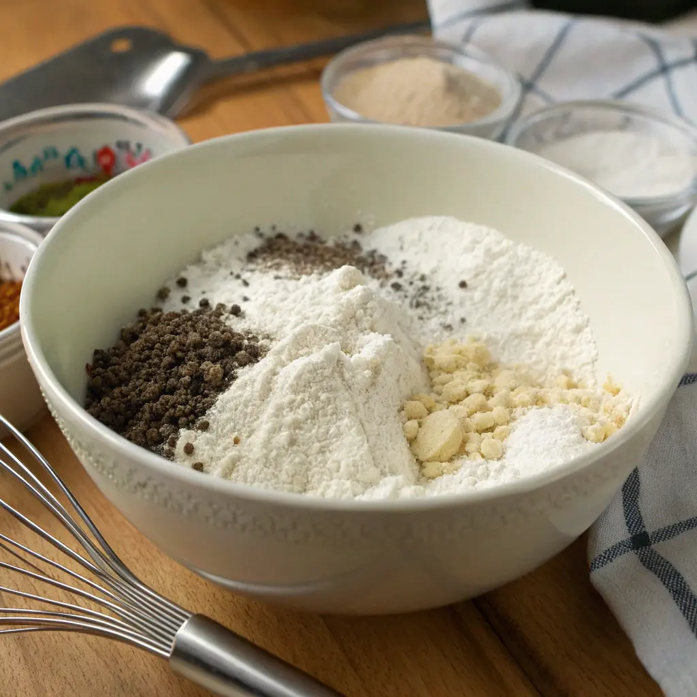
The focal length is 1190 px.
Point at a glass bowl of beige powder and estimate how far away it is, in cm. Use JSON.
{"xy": [421, 86], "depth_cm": 55.1}
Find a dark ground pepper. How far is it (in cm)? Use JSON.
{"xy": [166, 374], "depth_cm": 39.6}
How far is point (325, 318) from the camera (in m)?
0.403
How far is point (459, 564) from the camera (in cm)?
34.2
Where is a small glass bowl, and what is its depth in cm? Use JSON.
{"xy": [429, 50], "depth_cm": 59.1}
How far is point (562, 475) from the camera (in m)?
0.333
